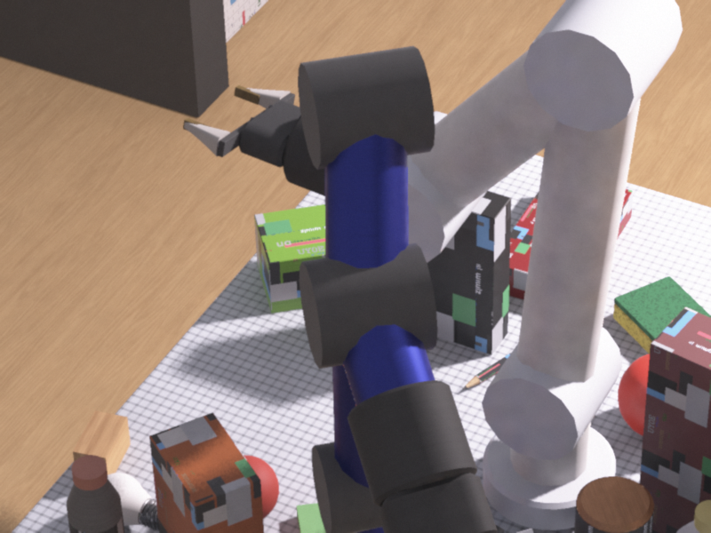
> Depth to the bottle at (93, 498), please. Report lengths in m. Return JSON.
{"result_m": 2.07}
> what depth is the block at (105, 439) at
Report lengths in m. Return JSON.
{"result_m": 2.24}
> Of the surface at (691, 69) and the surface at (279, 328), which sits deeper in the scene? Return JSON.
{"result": "surface at (691, 69)"}
